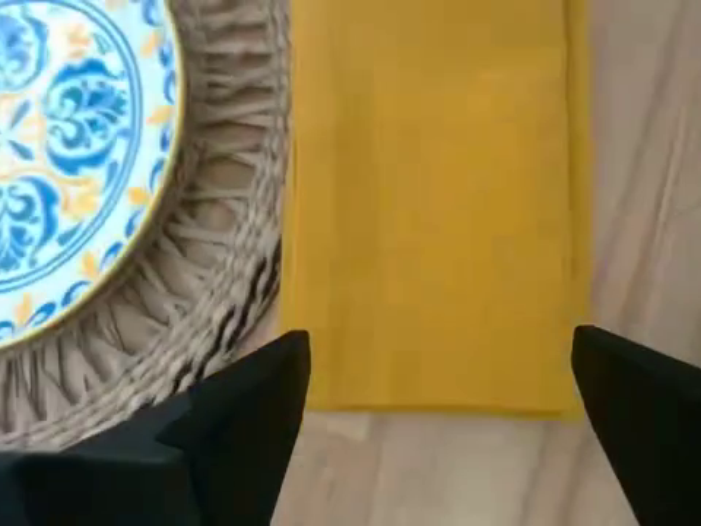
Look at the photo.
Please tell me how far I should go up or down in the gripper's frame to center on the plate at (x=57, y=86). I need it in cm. I'd say 6.0 cm up.
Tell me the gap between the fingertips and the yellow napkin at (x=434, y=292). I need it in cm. Close to 7.4 cm.
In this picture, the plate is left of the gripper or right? Hmm, left.
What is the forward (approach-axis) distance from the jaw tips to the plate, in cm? Looks like 14.2 cm.
